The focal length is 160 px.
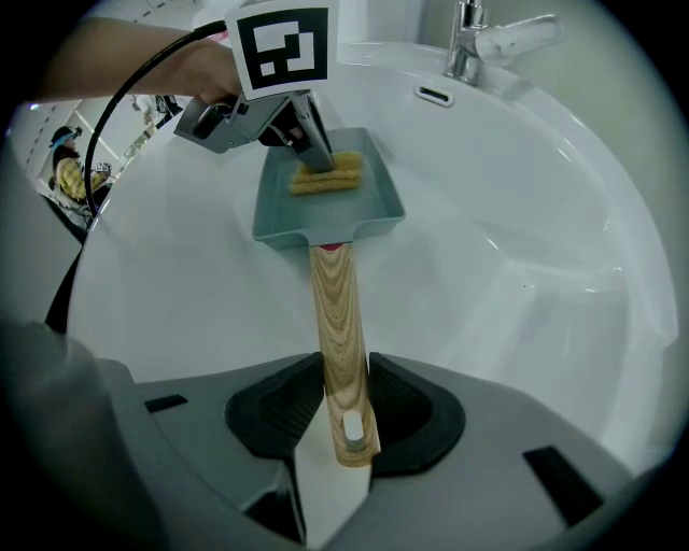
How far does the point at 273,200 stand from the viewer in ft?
0.653

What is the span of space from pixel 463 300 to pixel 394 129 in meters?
0.246

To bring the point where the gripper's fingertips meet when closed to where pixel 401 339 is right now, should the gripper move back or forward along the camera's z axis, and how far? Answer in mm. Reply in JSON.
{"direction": "forward", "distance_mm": 34}

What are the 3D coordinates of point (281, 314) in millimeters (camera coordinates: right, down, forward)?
(-66, 42, 157)

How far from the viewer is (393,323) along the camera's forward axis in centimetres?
14.6

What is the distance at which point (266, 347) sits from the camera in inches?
5.79

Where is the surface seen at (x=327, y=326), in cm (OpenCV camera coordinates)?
(-1.3, 3.7, 11.1)

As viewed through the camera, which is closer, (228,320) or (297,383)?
(297,383)

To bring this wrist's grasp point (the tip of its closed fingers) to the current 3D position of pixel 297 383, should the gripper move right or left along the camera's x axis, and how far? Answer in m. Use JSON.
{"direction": "left", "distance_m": 0.020}

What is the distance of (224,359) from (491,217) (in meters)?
0.347

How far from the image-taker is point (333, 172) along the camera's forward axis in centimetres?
18.7

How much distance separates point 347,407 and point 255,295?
0.141 meters

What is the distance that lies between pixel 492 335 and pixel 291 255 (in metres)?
0.232

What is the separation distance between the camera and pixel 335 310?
0.116m

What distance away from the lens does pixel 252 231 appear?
0.152m

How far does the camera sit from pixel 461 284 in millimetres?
151

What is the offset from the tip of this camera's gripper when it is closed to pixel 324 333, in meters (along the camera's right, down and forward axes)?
(-0.008, -0.011, 0.003)

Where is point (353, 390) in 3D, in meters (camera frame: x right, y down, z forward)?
(0.006, 0.085, 0.104)

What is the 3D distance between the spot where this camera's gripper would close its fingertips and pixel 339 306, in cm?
3.1

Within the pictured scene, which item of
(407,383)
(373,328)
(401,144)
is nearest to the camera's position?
(407,383)

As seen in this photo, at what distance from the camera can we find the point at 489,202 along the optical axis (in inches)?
5.64

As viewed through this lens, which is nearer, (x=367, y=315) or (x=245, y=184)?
(x=367, y=315)

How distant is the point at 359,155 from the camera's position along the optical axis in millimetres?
183

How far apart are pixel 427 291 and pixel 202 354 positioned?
258 mm

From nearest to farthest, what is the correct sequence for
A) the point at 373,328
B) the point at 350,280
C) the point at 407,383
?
1. the point at 407,383
2. the point at 350,280
3. the point at 373,328

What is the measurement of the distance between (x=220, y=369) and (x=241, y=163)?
13.58 inches

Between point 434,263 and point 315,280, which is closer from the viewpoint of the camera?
point 315,280
